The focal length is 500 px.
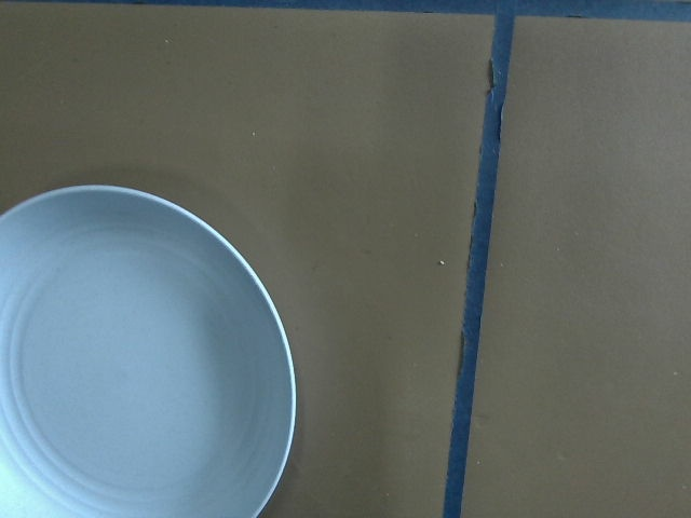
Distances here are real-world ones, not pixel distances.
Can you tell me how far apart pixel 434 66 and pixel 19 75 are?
25.3cm

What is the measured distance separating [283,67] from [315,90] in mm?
23

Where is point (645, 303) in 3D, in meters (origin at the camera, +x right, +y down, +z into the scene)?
(0.163, 0.025, 0.271)

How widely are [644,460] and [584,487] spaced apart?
0.036 m

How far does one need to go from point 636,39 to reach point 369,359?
225 millimetres

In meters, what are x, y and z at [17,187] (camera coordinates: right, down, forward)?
(-0.207, -0.044, 0.313)

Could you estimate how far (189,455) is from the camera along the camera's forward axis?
0.998ft

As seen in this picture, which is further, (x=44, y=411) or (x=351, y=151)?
(x=44, y=411)

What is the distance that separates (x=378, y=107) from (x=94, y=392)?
0.244m

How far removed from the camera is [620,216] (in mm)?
269

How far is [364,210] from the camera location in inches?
11.28

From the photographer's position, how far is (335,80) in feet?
0.925

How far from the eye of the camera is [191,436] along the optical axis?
0.304 meters

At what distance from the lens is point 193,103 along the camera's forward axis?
294 millimetres

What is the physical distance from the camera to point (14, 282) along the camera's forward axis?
0.966 ft

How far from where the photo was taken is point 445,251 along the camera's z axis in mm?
283

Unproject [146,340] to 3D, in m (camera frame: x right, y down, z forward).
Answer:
(-0.121, 0.051, 0.303)

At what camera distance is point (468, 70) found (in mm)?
272

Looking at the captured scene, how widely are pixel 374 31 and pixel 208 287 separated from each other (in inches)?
6.84
